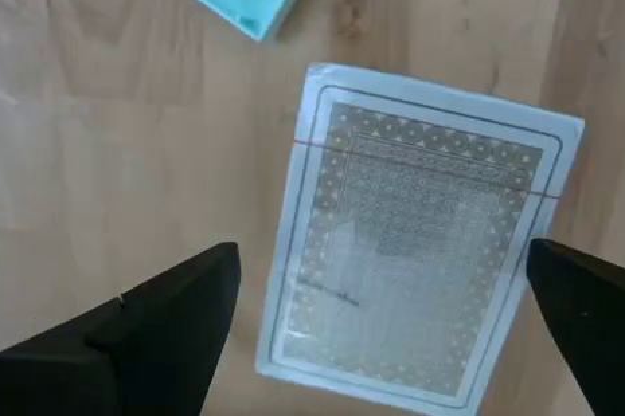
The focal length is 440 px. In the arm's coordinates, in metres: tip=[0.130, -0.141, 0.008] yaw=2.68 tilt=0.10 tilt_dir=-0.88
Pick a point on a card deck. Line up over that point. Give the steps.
Card deck: pixel (418, 235)
Where the gripper would land: (381, 240)
Offset right in the picture ≈ 0.010 m
Offset up in the picture ≈ 0.002 m
Picture right, in the arm's axes = (cos(yaw), sin(yaw)) = (cos(2.68), sin(2.68)) = (-0.895, 0.445)
Picture up, in the arm's axes = (-sin(yaw), cos(yaw)) = (-0.445, -0.895)
Move = offset right · picture right + offset up · picture up = 0.010 · (-0.895, 0.445) + 0.002 · (-0.445, -0.895) = (-0.010, 0.003) m
Goal = tip + move = (0.130, -0.141) + (-0.010, 0.003) = (0.120, -0.138) m
Distance to move = √((-0.010)² + 0.003²) = 0.010 m
Lined up already (within 0.02 m)? 0.010 < 0.02, so yes
